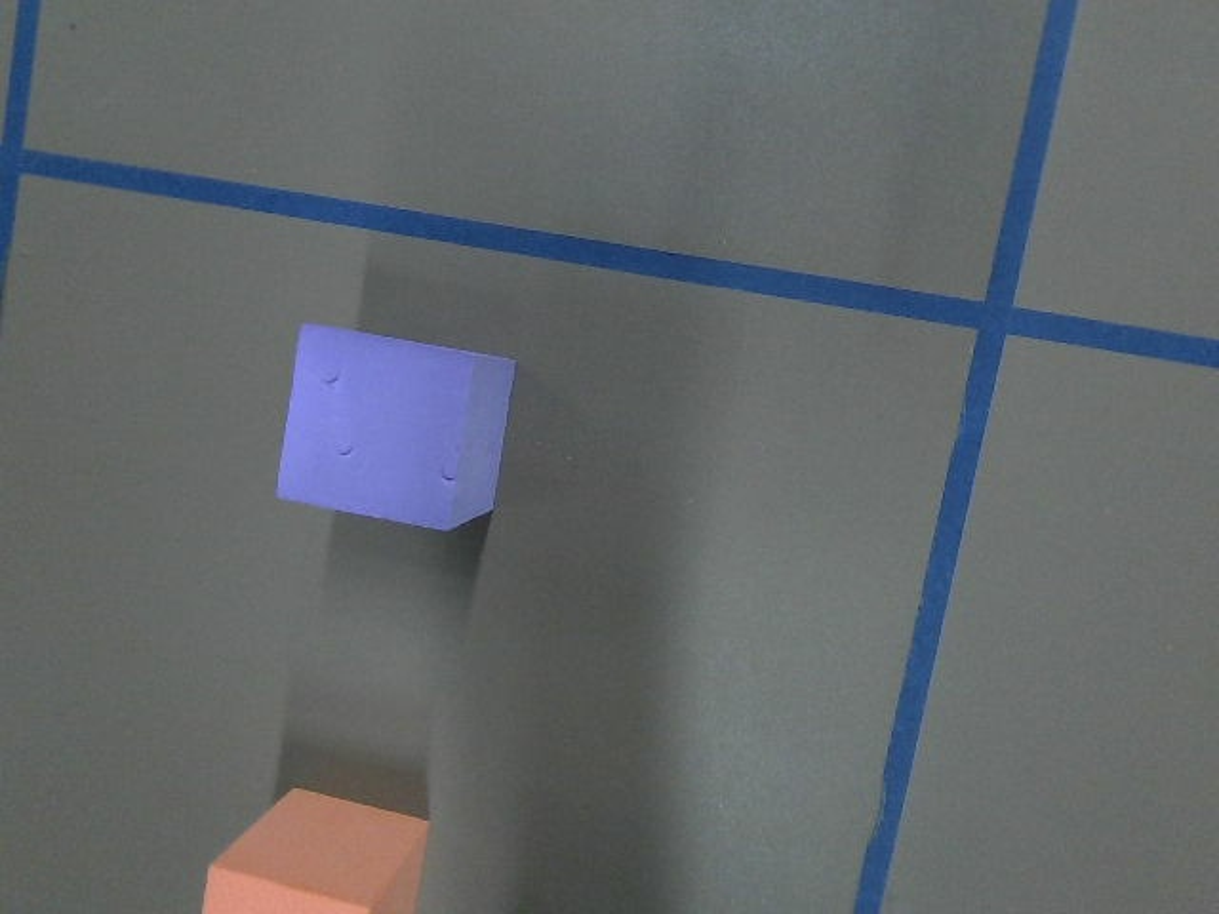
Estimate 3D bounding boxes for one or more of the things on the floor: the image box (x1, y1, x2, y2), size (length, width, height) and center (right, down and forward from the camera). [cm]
- purple cube: [278, 324, 514, 529], [6.5, 6.0, 6.0], [-7.3, -1.2, 32.4] cm

